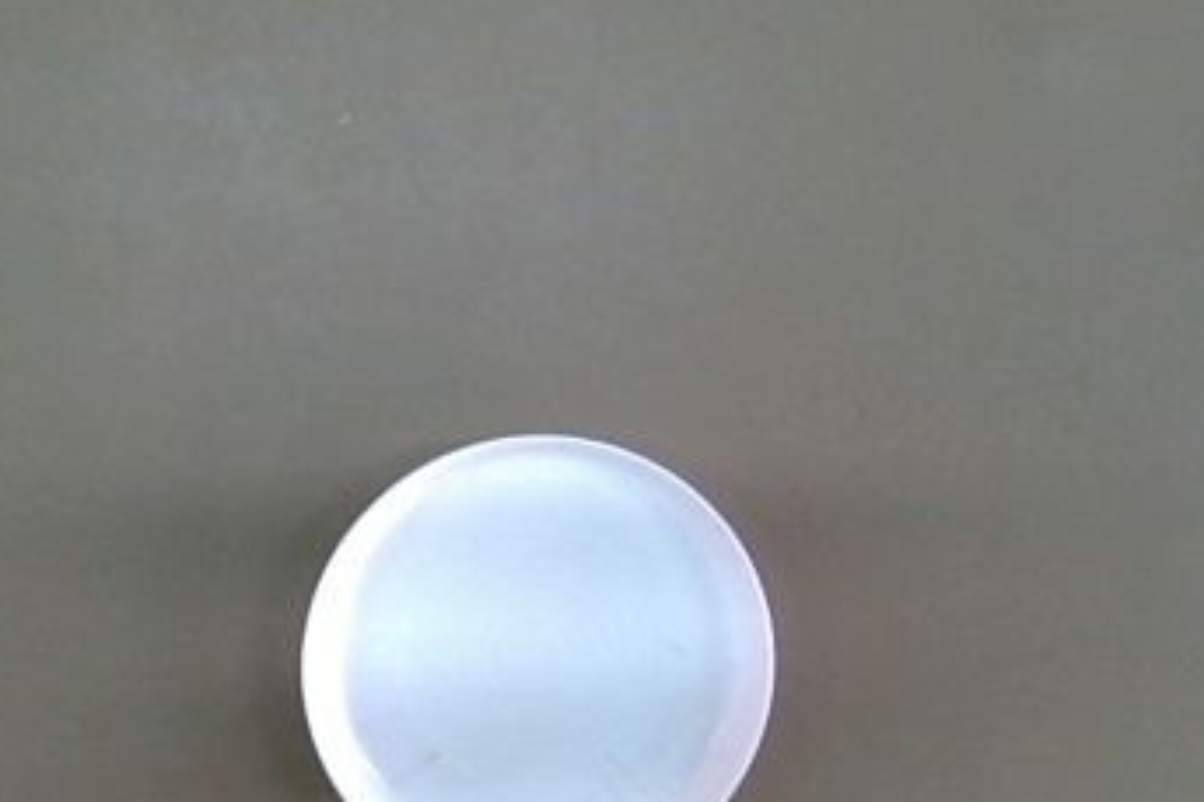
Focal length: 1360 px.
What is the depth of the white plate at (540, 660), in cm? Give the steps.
Real span: about 18.4 cm
Opposite edges: (302, 665), (771, 665)
Span in pixels = 771 - 302 = 469 px
Distance = focal length * real span / span in pixels = 1360 * 18.4 / 469 = 53.4 cm
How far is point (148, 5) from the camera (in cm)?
51.3
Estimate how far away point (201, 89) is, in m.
0.517
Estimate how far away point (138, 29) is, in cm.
51.4
